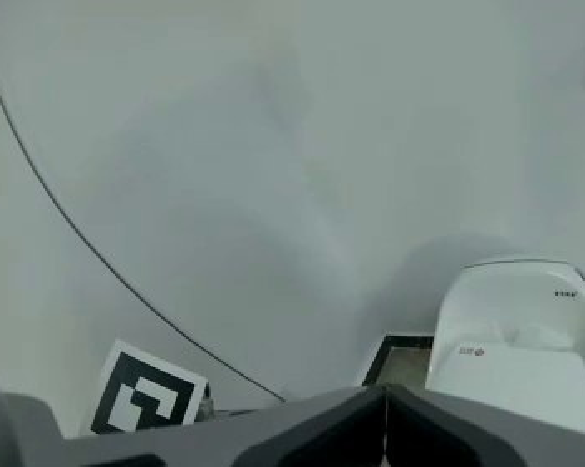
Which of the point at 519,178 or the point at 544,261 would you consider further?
the point at 519,178

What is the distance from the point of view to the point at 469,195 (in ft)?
2.03

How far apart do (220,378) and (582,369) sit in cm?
87.7

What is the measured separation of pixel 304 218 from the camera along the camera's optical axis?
3.222 feet

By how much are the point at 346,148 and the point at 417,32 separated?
1.368 ft

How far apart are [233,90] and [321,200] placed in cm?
50.4

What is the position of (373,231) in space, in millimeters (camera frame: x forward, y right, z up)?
(908, 296, 10)

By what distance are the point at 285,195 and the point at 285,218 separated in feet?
0.28

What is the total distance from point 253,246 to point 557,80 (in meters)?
0.97

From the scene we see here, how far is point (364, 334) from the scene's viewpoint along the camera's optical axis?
106.5 cm

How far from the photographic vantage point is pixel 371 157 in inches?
30.86

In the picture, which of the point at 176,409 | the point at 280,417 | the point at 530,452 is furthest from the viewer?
the point at 176,409

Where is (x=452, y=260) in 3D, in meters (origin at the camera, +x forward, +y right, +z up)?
(0.742, 0.546, -0.086)

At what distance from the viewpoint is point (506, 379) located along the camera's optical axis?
1.099 ft

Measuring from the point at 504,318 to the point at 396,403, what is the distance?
1.924ft

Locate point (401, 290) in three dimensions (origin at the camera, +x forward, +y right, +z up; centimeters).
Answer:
(95.0, 44.0, -23.4)

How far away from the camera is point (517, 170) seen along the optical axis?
0.50 m

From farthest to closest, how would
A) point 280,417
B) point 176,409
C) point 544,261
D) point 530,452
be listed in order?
point 544,261
point 176,409
point 280,417
point 530,452

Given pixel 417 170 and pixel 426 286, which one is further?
pixel 426 286

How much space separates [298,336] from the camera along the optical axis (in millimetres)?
847

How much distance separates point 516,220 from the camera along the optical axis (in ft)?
1.79

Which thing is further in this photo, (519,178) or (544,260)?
(519,178)

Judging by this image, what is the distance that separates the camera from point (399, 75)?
61.6cm
